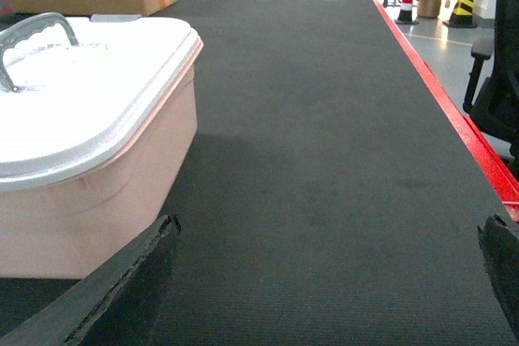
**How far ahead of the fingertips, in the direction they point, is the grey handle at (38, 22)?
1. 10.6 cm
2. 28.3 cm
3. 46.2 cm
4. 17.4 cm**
2

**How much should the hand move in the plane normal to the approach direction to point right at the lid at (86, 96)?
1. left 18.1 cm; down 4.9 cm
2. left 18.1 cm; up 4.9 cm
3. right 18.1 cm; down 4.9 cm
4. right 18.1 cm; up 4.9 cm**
1

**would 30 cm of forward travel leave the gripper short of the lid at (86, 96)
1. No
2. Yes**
1

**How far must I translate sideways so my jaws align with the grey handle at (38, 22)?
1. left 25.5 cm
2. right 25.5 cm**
1

